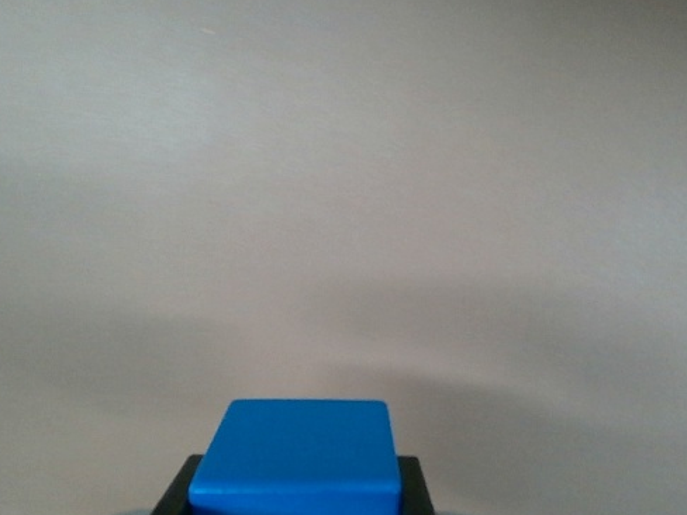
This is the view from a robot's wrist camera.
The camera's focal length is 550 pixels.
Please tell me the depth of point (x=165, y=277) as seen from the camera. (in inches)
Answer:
Close to 11.9 inches.
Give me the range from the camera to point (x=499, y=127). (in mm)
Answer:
286 millimetres from the camera.
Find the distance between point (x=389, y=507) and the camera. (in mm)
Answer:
I'd estimate 124 millimetres.
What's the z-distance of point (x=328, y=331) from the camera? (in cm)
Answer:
Approximately 30.0 centimetres.
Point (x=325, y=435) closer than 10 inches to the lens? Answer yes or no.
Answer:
Yes
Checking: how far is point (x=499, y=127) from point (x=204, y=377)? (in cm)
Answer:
It's about 21.0 centimetres.
